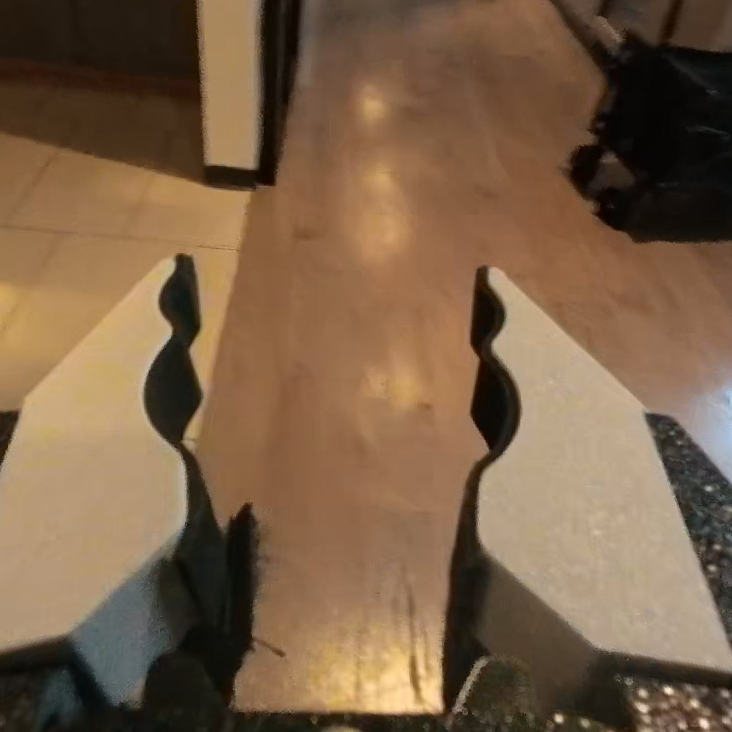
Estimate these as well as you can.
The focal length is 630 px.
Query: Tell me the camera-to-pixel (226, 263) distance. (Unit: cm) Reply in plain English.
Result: The camera sees pixel (226, 263) at a depth of 156 centimetres.
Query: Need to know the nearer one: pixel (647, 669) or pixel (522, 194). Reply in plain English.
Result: Out of pixel (647, 669) and pixel (522, 194), closest to the camera is pixel (647, 669).
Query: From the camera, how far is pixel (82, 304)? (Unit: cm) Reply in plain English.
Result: From the lens, pixel (82, 304) is about 139 centimetres away.
